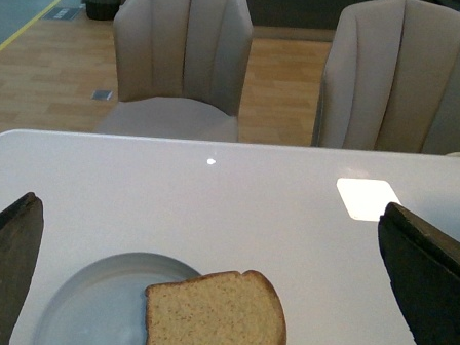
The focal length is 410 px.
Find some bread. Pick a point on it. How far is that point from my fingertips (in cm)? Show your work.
Where the fingertips would meet: at (208, 211), depth ~ 10.2 cm
Bread: at (216, 320), depth ~ 41.5 cm
Forward = object depth - fingertip depth = 41.5 - 10.2 = 31.3 cm
Right of the fingertips ~ 3.6 cm
Down from the fingertips ~ 17.8 cm
Distance = sqrt(forward**2 + right**2 + down**2) = sqrt(31.3**2 + 3.6**2 + 17.8**2) = 36.2 cm
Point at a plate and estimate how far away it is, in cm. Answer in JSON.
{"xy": [91, 314], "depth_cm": 45.7}
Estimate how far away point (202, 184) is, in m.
0.674
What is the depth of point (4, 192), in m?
0.648
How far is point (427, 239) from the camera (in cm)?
8.5
